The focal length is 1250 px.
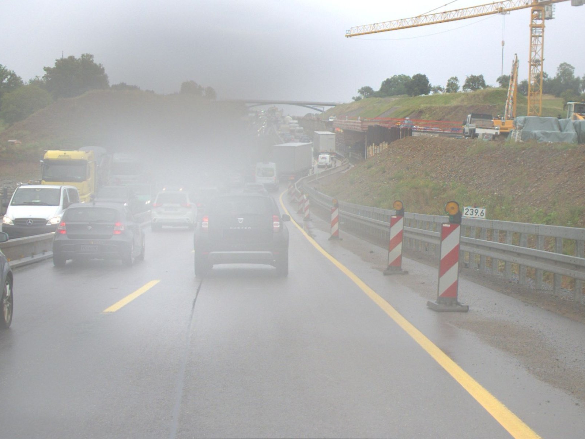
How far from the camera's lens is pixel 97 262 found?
26.2 meters

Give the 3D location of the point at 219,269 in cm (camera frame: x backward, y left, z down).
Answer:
(-2298, 134, 91)

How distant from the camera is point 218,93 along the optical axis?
23.0 metres

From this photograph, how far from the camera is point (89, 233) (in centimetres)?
2609

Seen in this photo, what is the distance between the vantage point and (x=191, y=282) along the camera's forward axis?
74.8 feet

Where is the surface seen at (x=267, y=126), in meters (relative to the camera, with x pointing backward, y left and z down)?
(-23.04, 0.46, -1.71)

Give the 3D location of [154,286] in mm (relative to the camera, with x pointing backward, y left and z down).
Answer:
(-21062, 2325, 1113)

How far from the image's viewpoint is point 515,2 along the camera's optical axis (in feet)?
55.4

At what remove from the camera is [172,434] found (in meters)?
8.12

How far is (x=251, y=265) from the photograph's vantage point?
2320 centimetres

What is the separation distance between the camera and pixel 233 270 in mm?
23069

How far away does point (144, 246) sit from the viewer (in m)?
26.4
